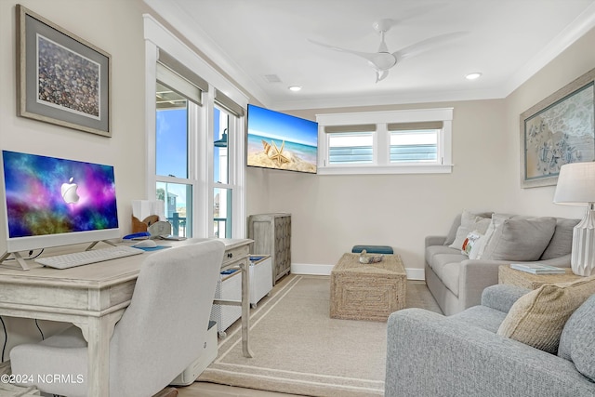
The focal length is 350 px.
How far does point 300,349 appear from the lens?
251 cm

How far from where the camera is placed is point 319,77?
4.19 meters

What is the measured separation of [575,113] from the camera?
9.55 feet

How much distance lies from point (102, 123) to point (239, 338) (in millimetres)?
1788

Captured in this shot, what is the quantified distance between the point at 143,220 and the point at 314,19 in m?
2.05

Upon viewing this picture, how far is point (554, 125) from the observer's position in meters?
3.24

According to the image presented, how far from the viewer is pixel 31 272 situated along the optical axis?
47.3 inches

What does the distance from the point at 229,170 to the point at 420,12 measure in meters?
2.53

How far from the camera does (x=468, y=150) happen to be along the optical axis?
4.72m

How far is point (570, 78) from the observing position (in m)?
3.05

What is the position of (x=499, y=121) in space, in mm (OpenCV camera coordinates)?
(2674, -1020, 4641)

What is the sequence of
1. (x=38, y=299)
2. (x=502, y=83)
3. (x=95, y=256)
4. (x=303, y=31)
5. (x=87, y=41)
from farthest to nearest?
(x=502, y=83) → (x=303, y=31) → (x=87, y=41) → (x=95, y=256) → (x=38, y=299)

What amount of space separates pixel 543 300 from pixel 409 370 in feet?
1.67

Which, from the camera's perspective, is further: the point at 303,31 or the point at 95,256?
the point at 303,31

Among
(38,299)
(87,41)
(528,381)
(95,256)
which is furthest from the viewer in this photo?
(87,41)

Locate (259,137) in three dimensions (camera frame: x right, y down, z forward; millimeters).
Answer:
(-459, -749, 4281)

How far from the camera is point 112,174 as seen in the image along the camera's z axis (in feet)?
6.16

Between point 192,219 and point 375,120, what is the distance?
9.76 ft

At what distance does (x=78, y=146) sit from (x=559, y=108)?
12.5ft

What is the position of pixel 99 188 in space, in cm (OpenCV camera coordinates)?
(-99, -5, 176)

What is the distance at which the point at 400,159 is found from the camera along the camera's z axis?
4.95 metres

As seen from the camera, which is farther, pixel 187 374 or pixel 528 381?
pixel 187 374

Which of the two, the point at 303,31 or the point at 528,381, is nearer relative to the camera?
the point at 528,381
